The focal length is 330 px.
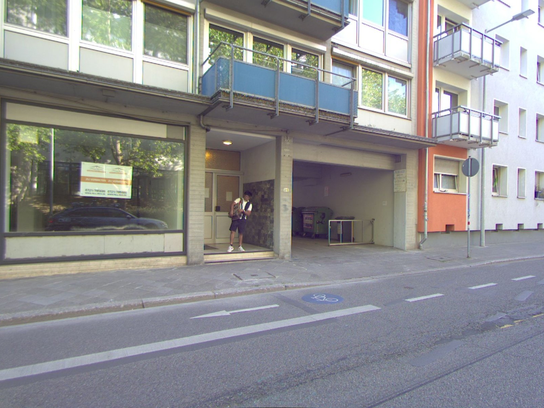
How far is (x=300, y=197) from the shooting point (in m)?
18.1

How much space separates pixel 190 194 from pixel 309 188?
9978 mm

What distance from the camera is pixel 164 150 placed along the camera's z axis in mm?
9896

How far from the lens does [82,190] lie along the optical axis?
722cm

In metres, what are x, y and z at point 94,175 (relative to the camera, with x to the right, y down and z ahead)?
(-3.85, -0.59, 7.34)

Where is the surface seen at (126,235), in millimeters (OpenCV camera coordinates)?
(-3279, 689, 7626)

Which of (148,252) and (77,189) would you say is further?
(148,252)

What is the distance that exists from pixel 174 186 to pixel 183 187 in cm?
63

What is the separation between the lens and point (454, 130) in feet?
37.7

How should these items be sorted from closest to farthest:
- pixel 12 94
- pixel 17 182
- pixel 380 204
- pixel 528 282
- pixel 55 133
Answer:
pixel 12 94, pixel 528 282, pixel 55 133, pixel 17 182, pixel 380 204

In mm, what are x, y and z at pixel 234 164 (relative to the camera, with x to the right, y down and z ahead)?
(-1282, -1331, 11657)

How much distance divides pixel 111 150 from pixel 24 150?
3233mm

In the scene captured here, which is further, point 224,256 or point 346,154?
point 346,154

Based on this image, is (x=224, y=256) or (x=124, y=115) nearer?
(x=124, y=115)

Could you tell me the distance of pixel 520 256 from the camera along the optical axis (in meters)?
11.2

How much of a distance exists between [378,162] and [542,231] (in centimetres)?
1188

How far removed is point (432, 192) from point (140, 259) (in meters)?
10.4

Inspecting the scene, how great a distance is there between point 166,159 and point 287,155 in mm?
3454

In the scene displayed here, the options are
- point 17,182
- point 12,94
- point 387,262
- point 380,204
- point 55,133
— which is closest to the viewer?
point 12,94

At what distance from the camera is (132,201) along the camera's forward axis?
17.5 metres

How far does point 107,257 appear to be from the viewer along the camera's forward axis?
24.3ft

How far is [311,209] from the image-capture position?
1511 centimetres

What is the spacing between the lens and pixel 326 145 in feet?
36.0
